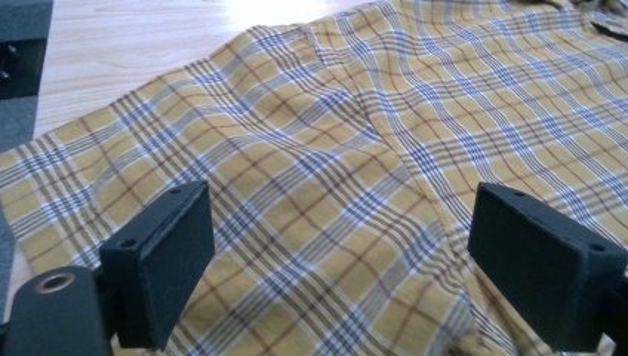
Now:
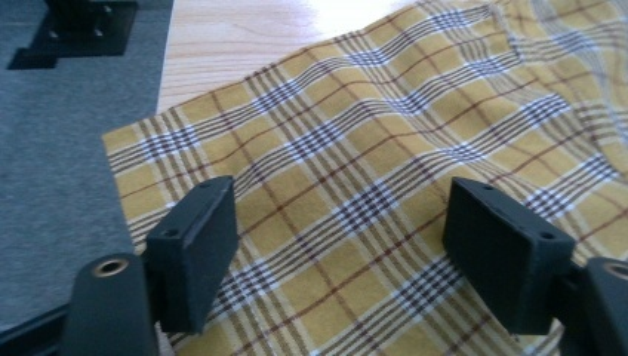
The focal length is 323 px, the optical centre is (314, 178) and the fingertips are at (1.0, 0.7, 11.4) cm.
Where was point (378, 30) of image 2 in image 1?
[220, 55]
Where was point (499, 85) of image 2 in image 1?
[307, 85]
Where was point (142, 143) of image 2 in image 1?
[19, 163]
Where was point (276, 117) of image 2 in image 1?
[133, 129]
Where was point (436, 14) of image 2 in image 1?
[260, 37]
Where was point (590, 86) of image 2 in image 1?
[365, 79]
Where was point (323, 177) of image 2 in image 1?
[161, 161]
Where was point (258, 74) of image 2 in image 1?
[120, 100]
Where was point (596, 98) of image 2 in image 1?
[368, 87]
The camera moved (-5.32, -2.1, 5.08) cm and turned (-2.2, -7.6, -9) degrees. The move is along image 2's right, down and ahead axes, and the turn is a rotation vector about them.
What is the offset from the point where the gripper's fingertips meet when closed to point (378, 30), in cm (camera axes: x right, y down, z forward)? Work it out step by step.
Same point in image 1: (220, 55)
Lens distortion: small
With the camera's turn undone = (220, 55) rotated by (2.2, 7.6, 9) degrees = (285, 34)
Disparity in x = 285 - 378 = -93 px
Pixels from centre = 285 - 314 = -29 px
Depth = (focal length * move right - pixels from centre * move ahead) / disparity = (323 * (-5.32) - (-29) * 5.08) / (-93) = (-1718.36 - (-147.32)) / (-93) = -1571.04 / (-93) = 16.9 cm
Right of the camera = (x - centre x) * depth / focal length = (378 - 314) * 16.9 / 323 = 3.3 cm
Down from the camera = (y - centre y) * depth / focal length = (30 - 178) * 16.9 / 323 = -7.7 cm
Offset = (right, down, depth) - fingertips = (3.3, -7.7, 16.9) - (1.0, 0.7, 11.4) = (2.3, -8.4, 5.5) cm
If I closed now, would that point be between the fingertips? no
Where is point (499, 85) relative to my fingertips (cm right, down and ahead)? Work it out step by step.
Same point in image 1: (307, 85)
Lens distortion: small
With the camera's turn undone = (307, 85) rotated by (2.2, 7.6, 9) degrees = (366, 74)
Disparity in x = 366 - 499 = -133 px
Pixels from centre = 366 - 314 = 52 px
Depth = (focal length * move right - pixels from centre * move ahead) / disparity = (323 * (-5.32) - 52 * 5.08) / (-133) = (-1718.36 - 264.16) / (-133) = -1982.52 / (-133) = 14.9 cm
Right of the camera: about 8.7 cm
Down from the camera: about -4.3 cm
Offset = (right, down, depth) - fingertips = (8.7, -4.3, 14.9) - (1.0, 0.7, 11.4) = (7.7, -5.0, 3.5) cm
If I closed now, would that point be between the fingertips? no
